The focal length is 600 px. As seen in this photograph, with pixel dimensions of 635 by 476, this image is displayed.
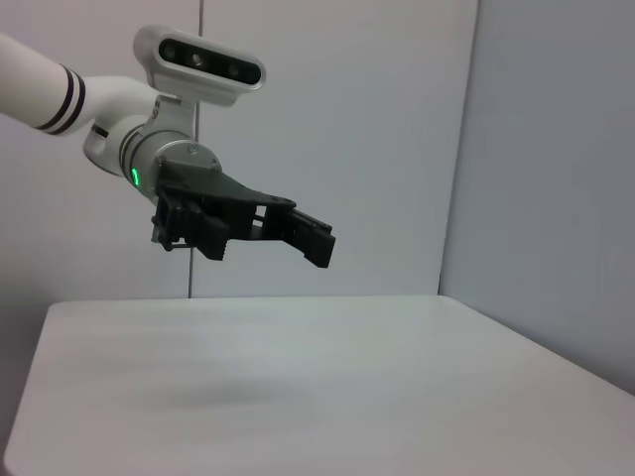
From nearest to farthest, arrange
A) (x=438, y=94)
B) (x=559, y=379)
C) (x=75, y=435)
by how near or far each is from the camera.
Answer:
(x=75, y=435) → (x=559, y=379) → (x=438, y=94)

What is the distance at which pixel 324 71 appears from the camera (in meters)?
0.818

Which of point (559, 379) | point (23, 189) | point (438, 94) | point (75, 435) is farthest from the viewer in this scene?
point (438, 94)

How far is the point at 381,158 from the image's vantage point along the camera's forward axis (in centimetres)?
87.8

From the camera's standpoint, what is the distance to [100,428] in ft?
1.545

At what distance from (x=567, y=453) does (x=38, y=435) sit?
41.9cm

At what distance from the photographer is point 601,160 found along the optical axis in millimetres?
690

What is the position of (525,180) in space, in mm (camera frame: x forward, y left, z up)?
(800, -266, 78)

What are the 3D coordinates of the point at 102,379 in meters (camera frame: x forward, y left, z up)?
(0.558, 0.204, -0.129)

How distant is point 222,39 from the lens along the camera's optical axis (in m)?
0.765

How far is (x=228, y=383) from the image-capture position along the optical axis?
0.573 metres

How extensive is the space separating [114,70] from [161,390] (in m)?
0.403

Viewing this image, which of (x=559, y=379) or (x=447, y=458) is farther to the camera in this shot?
(x=559, y=379)

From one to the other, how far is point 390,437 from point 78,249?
1.575 ft

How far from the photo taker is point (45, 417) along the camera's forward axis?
48.0 cm

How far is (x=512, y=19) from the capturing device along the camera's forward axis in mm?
809

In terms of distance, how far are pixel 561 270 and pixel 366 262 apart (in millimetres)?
280

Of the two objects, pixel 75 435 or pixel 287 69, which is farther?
pixel 287 69

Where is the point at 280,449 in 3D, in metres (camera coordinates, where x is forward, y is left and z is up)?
(0.466, 0.034, -0.162)

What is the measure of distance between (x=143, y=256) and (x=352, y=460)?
0.453 metres

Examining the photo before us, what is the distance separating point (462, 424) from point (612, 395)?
0.673 feet

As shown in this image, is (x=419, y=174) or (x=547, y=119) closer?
(x=547, y=119)

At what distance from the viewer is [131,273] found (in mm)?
799
